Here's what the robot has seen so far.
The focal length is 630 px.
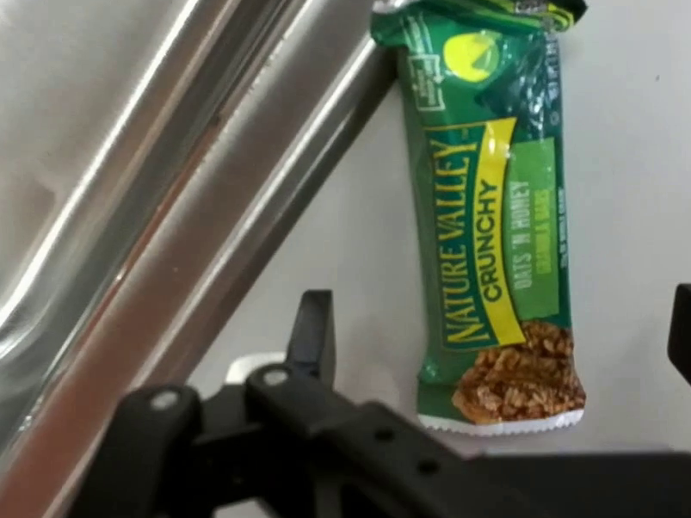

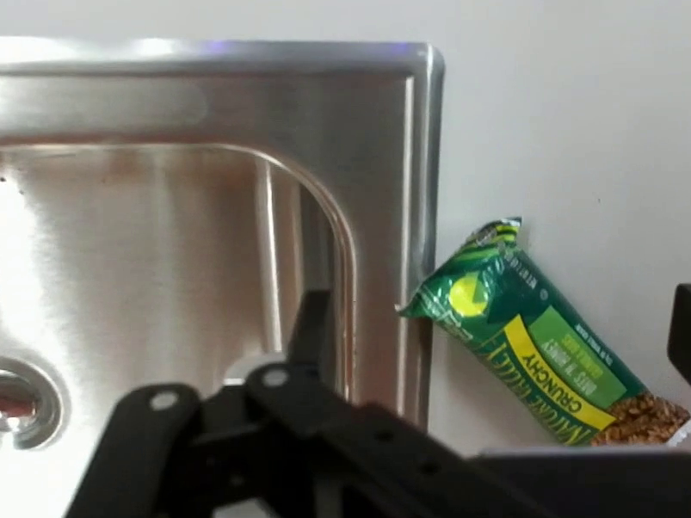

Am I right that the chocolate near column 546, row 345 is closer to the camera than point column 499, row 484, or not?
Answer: No
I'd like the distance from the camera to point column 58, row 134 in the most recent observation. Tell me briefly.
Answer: 21.9 centimeters, roughly.
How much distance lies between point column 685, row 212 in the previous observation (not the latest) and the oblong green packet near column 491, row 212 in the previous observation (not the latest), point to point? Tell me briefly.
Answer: Close to 6.9 centimeters.
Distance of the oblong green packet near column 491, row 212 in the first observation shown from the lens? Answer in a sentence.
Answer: I'd say 17.9 centimeters.
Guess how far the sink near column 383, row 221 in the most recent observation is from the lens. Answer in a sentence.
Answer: The camera is 24.2 centimeters from the sink near column 383, row 221 in the most recent observation.
